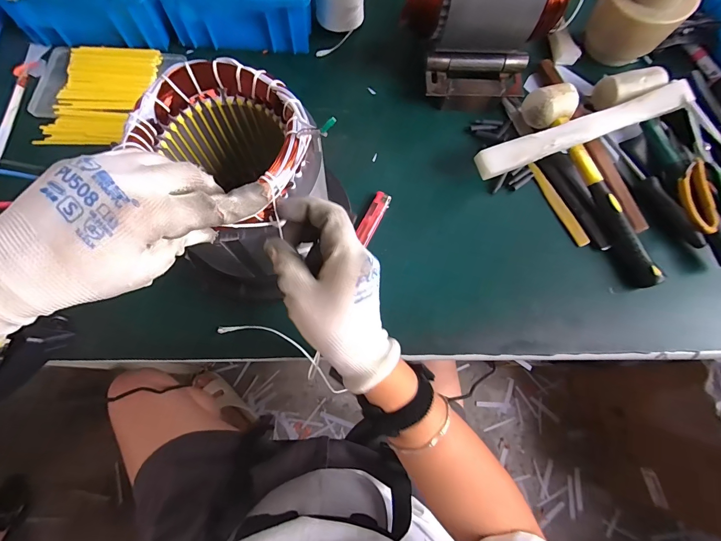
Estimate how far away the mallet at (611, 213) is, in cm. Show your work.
Opposite edges: (539, 88), (663, 280)
Real span ≈ 29.1 cm
Span in the image = √((663 − 539)² + (280 − 88)²) = 229 px
Focal length ≈ 340 px
Distance from the camera = focal length × real span ÷ span in the image = 340 × 29.1 ÷ 229 = 43.2 cm
